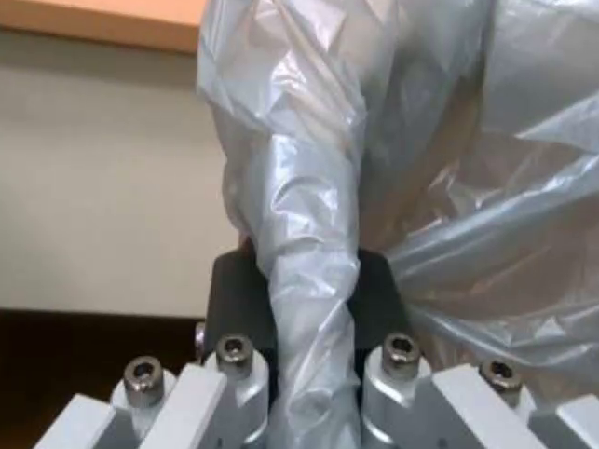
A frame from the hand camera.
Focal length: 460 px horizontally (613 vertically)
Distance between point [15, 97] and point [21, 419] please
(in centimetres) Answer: 36.3
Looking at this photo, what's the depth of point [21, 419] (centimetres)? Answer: 48.9
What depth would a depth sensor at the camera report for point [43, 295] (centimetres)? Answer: 29.3
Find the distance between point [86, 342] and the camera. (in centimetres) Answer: 60.4
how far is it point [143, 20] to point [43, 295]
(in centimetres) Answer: 16.0
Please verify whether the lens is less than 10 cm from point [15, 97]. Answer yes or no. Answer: No.
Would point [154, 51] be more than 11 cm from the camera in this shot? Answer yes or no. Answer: Yes.
